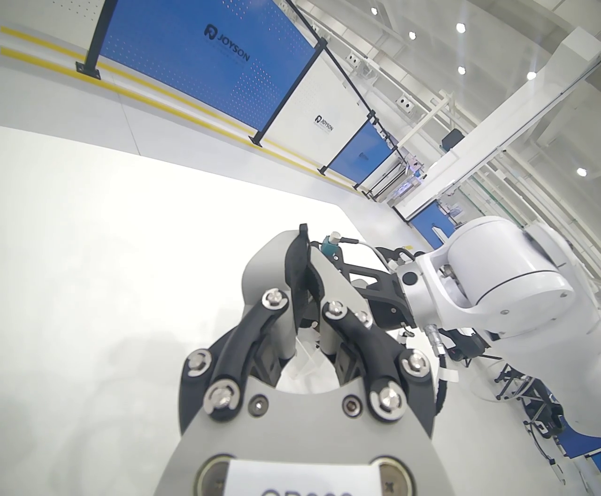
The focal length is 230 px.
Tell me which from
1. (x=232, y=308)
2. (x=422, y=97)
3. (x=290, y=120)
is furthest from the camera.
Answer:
(x=422, y=97)

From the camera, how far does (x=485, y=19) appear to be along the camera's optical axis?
310.6cm

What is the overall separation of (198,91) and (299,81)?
933 millimetres

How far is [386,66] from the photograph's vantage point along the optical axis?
4.74 m

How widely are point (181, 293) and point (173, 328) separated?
40 mm

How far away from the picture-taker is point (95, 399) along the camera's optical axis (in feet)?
0.48

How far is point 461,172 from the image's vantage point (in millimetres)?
4770

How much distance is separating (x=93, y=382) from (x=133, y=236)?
14.7 centimetres

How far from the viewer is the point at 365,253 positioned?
747 mm

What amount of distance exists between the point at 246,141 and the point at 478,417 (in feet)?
11.29

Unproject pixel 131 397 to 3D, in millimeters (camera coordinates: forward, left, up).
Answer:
(161, 134, -114)

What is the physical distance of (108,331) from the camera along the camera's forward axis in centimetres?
17.6

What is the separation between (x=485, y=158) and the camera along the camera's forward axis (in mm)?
4348

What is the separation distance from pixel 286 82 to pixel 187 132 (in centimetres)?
104.1

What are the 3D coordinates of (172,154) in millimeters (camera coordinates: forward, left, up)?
(1426, 876, 609)

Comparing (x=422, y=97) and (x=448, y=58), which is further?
(x=422, y=97)

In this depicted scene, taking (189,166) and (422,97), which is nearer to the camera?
(189,166)

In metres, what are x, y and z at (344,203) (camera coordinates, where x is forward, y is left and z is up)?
(3.465, -0.599, 0.685)

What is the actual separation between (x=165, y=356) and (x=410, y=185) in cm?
629.3

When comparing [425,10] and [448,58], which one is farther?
[448,58]

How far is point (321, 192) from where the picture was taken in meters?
3.06

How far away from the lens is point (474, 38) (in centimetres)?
349.0

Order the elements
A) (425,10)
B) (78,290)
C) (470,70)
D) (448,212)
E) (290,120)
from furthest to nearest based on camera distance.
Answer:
(448,212) → (470,70) → (425,10) → (290,120) → (78,290)
